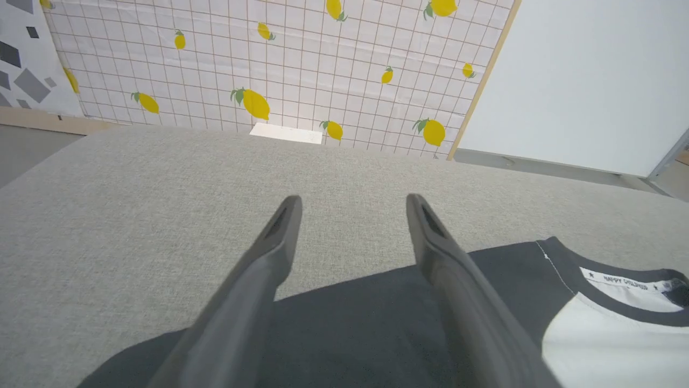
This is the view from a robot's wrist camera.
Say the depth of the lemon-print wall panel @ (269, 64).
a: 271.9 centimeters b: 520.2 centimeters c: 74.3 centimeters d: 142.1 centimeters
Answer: c
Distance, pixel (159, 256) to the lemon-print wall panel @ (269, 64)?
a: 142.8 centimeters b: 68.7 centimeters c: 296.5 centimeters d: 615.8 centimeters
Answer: b
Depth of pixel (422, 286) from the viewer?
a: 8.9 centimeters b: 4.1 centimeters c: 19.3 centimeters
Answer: c
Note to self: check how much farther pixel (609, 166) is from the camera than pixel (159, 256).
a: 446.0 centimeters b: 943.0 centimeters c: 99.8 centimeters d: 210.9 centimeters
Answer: c
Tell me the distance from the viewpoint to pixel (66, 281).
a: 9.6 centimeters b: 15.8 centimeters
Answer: b
